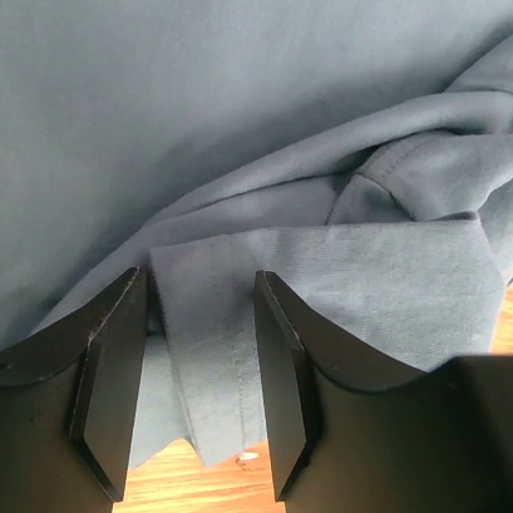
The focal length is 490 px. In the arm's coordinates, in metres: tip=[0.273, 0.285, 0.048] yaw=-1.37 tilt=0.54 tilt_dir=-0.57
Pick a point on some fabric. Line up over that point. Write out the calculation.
Fabric: pixel (23, 87)
Going straight down, the gripper lands at: (198, 280)
Gap right in the picture ~ -0.040 m
Gap up in the picture ~ 0.055 m
Picture right, in the arm's axes = (cos(yaw), sin(yaw)) = (cos(-1.37), sin(-1.37)) = (0.199, -0.980)
Picture up, in the arm's axes = (-sin(yaw), cos(yaw)) = (0.980, 0.199)
Move = gap right * picture right + gap up * picture up = -0.040 * (0.199, -0.980) + 0.055 * (0.980, 0.199) = (0.046, 0.050) m
Goal = tip + move = (0.273, 0.285) + (0.046, 0.050) = (0.319, 0.335) m
Length of the move = sqrt(0.046**2 + 0.050**2) = 0.068 m
Lined up already (within 0.02 m)? 0.068 >= 0.02, so no
